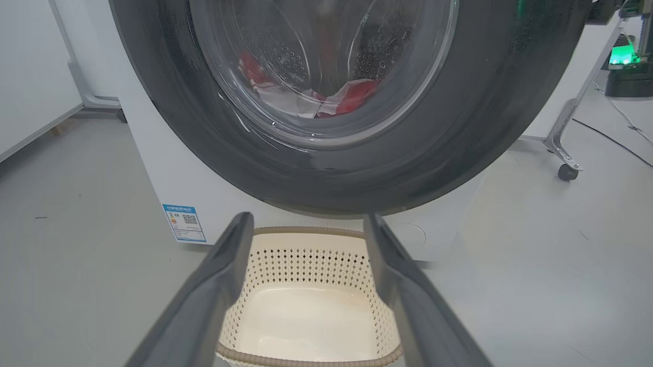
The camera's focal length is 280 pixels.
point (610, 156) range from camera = 41 inches
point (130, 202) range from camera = 25 inches
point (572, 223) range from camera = 29 inches
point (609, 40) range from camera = 30 inches
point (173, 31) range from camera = 12 inches
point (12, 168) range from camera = 28 inches
